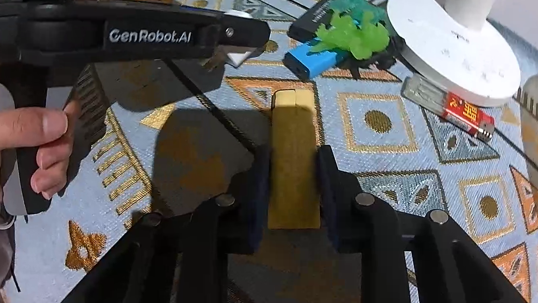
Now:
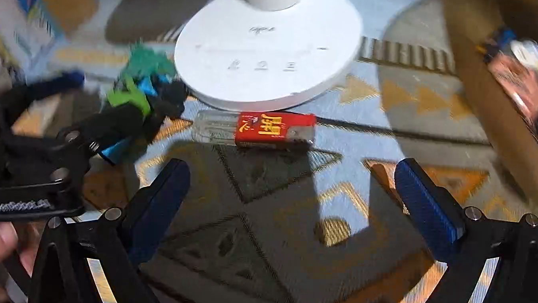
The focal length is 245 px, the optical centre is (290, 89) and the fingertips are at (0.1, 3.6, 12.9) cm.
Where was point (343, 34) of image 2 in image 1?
[510, 73]
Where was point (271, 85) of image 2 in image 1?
[474, 83]
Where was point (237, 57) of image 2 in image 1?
[447, 47]
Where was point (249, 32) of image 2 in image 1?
[451, 33]
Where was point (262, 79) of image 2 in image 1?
[466, 74]
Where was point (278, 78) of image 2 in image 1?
[476, 80]
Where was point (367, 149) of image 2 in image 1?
[512, 160]
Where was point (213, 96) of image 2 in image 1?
[433, 68]
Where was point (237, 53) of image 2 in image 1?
[446, 44]
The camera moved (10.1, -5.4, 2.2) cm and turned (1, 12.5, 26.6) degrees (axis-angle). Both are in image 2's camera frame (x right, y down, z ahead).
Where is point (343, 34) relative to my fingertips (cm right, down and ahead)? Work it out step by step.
In image 1: (510, 73)
Lens distortion: too large to triangulate
Depth by eye ≈ 17.6 cm
Right of the camera ≈ 3.9 cm
Down from the camera ≈ -4.1 cm
Offset = (right, down, depth) - fingertips = (3.9, -4.1, 17.6) - (0.1, 3.6, 12.9) = (3.8, -7.7, 4.7) cm
Between the fingers? no
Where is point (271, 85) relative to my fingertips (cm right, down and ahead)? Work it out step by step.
In image 1: (474, 83)
Lens distortion: too large to triangulate
Depth by eye ≈ 15.2 cm
Right of the camera = (x - centre x) × depth / focal length = (271 - 290) × 15.2 / 245 = -1.2 cm
Down from the camera = (y - centre y) × depth / focal length = (85 - 89) × 15.2 / 245 = -0.2 cm
Offset = (right, down, depth) - fingertips = (-1.2, -0.2, 15.2) - (0.1, 3.6, 12.9) = (-1.3, -3.8, 2.3) cm
Between the fingers? no
